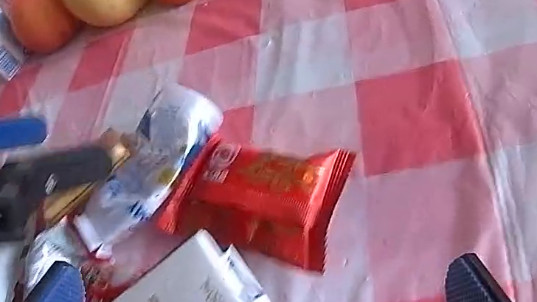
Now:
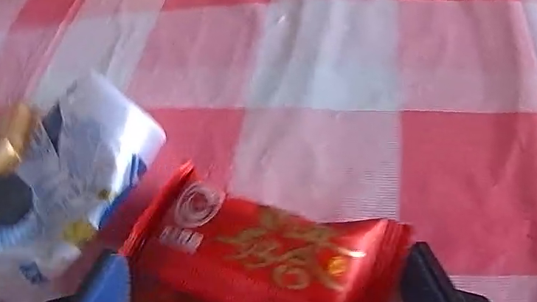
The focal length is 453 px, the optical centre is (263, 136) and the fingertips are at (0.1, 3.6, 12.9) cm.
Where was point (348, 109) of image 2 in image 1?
[320, 88]
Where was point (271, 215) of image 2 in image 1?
[267, 155]
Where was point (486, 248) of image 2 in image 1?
[422, 149]
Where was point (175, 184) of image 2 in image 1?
[211, 147]
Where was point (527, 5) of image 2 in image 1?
out of view
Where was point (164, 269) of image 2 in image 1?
[206, 193]
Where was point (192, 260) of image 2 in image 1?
[223, 186]
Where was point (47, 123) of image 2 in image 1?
[140, 126]
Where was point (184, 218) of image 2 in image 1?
[216, 163]
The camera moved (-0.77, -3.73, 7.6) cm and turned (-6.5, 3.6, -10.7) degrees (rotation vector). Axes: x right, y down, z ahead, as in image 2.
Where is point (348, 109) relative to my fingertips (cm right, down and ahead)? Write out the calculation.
In image 1: (320, 88)
Lens distortion: small
With the camera's turn undone = (320, 88) rotated by (6.5, -3.6, 10.7) degrees = (305, 45)
Disparity in y = 45 − 109 = -64 px
Pixels from centre = 45 − 136 = -91 px
Depth = (focal length × move down − pixels from centre × move ahead) / disparity = (453 × (-3.73) − (-91) × 7.6) / (-64) = (-1689.69 − (-691.6)) / (-64) = -998.09 / (-64) = 15.6 cm
Right of the camera = (x − centre x) × depth / focal length = (348 − 263) × 15.6 / 453 = 2.9 cm
Down from the camera = (y − centre y) × depth / focal length = (109 − 136) × 15.6 / 453 = -0.9 cm
From the fingertips = (right, down, depth) − fingertips = (2.9, -0.9, 15.6) − (0.1, 3.6, 12.9) = (2.8, -4.5, 2.7) cm
Between the fingers? no
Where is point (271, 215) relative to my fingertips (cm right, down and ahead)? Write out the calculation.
In image 1: (267, 155)
Lens distortion: small
With the camera's turn undone = (267, 155) rotated by (6.5, -3.6, 10.7) degrees = (240, 102)
Disparity in y = 102 − 215 = -113 px
Pixels from centre = 102 − 136 = -34 px
Depth = (focal length × move down − pixels from centre × move ahead) / disparity = (453 × (-3.73) − (-34) × 7.6) / (-113) = (-1689.69 − (-258.4)) / (-113) = -1431.29 / (-113) = 12.7 cm
Right of the camera = (x − centre x) × depth / focal length = (271 − 263) × 12.7 / 453 = 0.2 cm
Down from the camera = (y − centre y) × depth / focal length = (215 − 136) × 12.7 / 453 = 2.2 cm
From the fingertips = (right, down, depth) − fingertips = (0.2, 2.2, 12.7) − (0.1, 3.6, 12.9) = (0.1, -1.4, -0.2) cm
Between the fingers? maybe
